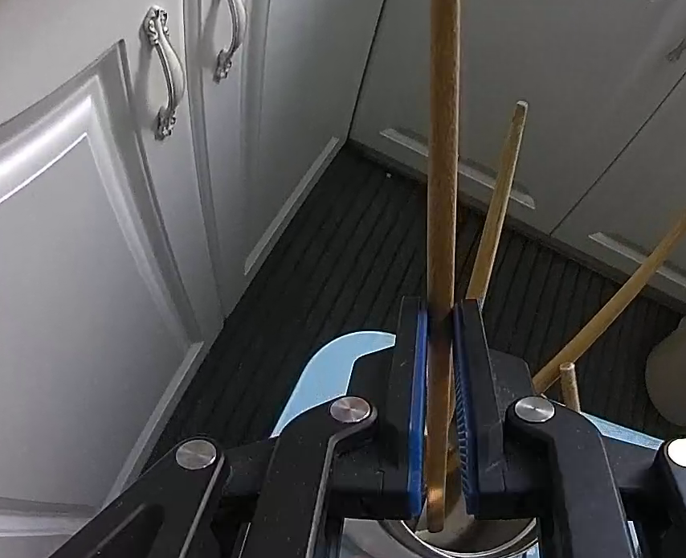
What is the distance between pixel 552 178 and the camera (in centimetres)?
82.1

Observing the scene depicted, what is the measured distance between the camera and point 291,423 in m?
0.08

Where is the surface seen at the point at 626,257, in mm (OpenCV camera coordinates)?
(564, -28, 876)

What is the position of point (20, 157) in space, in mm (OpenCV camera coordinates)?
(-174, -53, 216)

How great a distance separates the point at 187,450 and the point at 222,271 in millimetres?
585

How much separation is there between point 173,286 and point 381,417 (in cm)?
45.9

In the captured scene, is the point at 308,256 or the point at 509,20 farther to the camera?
the point at 308,256

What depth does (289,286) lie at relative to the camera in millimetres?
875

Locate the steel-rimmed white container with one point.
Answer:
(483, 543)

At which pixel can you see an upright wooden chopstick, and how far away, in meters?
[443,115], 0.092 meters

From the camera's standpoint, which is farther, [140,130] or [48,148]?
[140,130]

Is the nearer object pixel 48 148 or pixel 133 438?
pixel 48 148

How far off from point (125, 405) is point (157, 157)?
0.30 m

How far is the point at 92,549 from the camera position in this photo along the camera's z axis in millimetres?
57

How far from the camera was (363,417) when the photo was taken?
3.30 inches

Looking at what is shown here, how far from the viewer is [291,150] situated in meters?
0.68

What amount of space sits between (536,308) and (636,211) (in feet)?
0.92

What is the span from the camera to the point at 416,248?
0.96 m

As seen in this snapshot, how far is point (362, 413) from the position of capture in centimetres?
8.5
